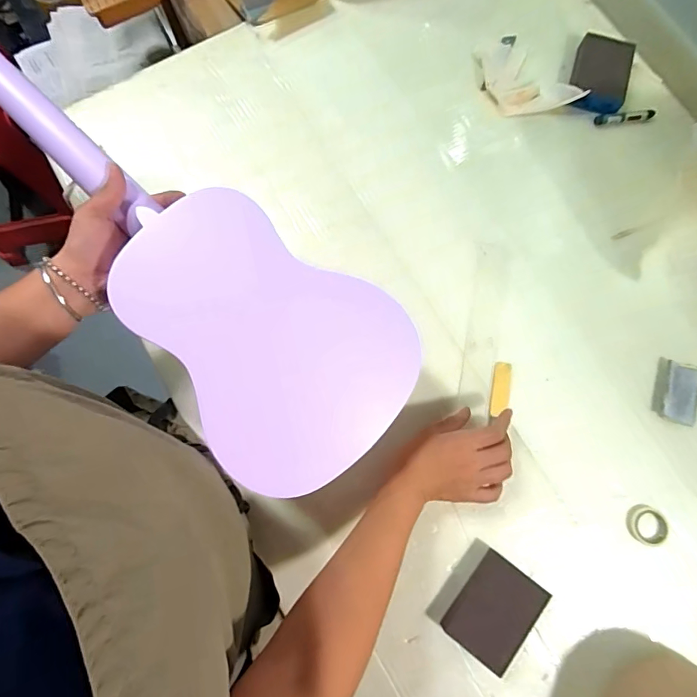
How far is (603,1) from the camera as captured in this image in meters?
0.603

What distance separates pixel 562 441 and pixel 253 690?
0.395m

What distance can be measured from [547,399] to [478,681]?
12.22 inches

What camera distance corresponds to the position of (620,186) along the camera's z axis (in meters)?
0.533

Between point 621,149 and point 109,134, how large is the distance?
26.78 inches

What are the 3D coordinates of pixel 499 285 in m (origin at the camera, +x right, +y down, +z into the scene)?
(0.187, -0.078, 0.528)

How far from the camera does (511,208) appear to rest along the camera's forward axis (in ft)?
1.765

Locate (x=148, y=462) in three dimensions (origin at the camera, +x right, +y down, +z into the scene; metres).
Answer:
(-0.112, 0.063, 0.238)

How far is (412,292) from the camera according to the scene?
1.746 feet

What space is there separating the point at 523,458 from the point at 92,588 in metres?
0.444

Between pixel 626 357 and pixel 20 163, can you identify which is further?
pixel 20 163

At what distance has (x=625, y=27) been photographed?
1.957 feet

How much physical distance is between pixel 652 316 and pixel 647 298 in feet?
0.077

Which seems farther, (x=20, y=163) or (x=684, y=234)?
(x=20, y=163)

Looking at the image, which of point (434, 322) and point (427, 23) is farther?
point (427, 23)

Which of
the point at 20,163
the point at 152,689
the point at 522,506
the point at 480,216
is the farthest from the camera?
the point at 20,163

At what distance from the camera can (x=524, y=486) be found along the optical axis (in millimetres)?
488

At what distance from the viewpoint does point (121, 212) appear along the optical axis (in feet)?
1.306

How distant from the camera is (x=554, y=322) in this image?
1.713 feet

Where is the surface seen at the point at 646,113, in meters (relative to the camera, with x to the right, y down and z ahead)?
(0.396, -0.313, 0.570)

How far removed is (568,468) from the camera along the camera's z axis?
49.0 centimetres

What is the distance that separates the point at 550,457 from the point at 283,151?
19.99 inches

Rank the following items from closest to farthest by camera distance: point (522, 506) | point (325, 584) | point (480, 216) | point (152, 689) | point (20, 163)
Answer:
point (152, 689) < point (325, 584) < point (522, 506) < point (480, 216) < point (20, 163)
